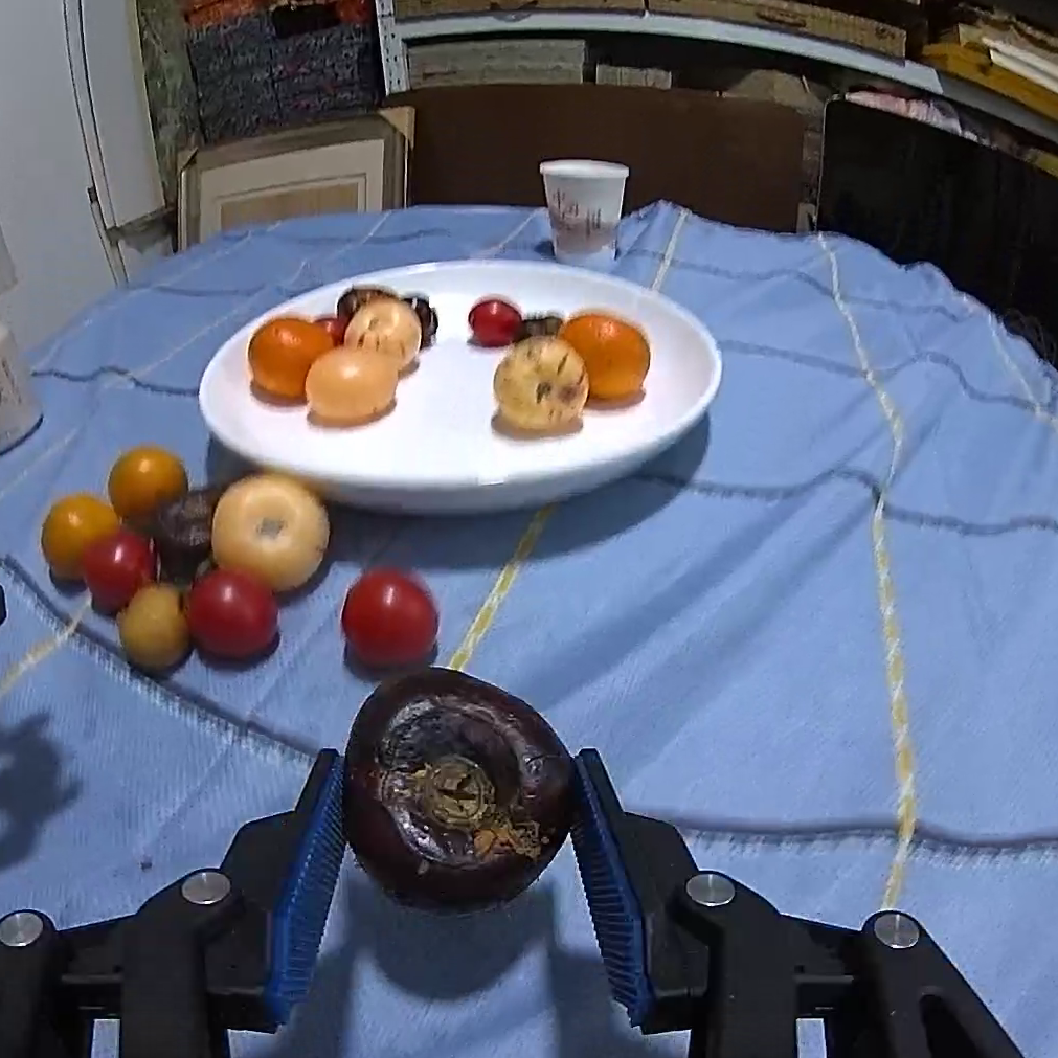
If a person has spotted the paper cup, is looking leftward in the picture the right advice for finding the wrinkly dark fruit at [181, 531]?
=> yes
If this photo were flipped left to right, would the wrinkly dark fruit at [181, 531] appear to the left or right of the paper cup?
=> right
Which has less clearance from the photo's top edge, the wrinkly dark fruit at [181, 531] or the paper cup?
=> the paper cup
If a robot cleared objects in order of distance from the camera, farthest first, would the wrinkly dark fruit at [181, 531] be cleared before the paper cup?
=> no
With scissors working up from the picture's bottom, which of the wrinkly dark fruit at [181, 531] or the paper cup do they reach first?
=> the wrinkly dark fruit
